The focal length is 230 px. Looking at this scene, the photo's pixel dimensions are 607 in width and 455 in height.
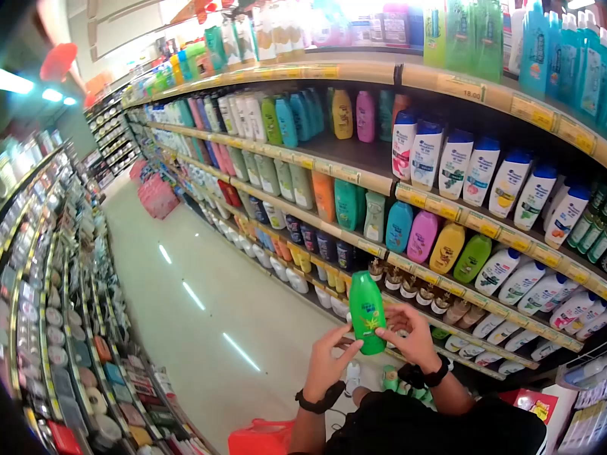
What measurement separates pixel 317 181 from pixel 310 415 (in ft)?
2.100

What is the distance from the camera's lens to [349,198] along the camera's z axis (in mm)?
718

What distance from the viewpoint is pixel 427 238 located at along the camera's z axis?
22.53 inches

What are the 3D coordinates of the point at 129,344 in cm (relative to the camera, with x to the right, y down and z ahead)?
(-147.7, 99.1, 136.6)

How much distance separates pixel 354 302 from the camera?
0.389 metres

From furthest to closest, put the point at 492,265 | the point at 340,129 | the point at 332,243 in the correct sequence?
the point at 332,243 → the point at 340,129 → the point at 492,265

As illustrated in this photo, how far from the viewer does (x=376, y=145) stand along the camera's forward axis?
0.697 m

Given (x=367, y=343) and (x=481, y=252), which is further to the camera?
(x=481, y=252)

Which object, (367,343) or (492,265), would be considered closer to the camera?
(367,343)

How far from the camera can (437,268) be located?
60.7 cm

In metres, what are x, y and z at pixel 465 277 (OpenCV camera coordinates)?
(0.474, 0.154, 0.555)

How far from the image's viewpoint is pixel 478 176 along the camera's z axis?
0.373m

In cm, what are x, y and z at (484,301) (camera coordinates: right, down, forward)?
(54.4, 23.4, 52.8)

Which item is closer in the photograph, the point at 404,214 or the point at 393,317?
the point at 393,317

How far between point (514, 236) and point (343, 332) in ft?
1.353

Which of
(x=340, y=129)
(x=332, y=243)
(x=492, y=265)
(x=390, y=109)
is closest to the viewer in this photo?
(x=492, y=265)

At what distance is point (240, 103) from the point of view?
713 millimetres

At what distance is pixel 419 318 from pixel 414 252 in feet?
1.052

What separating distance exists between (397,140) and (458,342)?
104.1cm

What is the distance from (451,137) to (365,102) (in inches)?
12.08

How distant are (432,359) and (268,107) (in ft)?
2.600

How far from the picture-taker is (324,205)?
793 mm

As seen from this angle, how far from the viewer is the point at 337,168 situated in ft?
2.009
